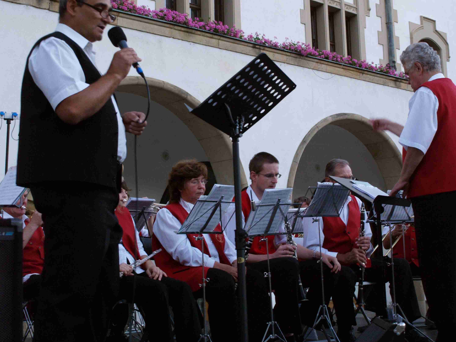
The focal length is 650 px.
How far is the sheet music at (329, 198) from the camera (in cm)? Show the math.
Edge pixels: (303, 216), (348, 190)
Actual size ≈ 43.2 cm
Size in pixels = √((348 − 303)² + (216 − 190)²) = 52 px
Depth = focal length × actual size / size in pixels = 650 × 43.2 / 52 = 540.0 cm
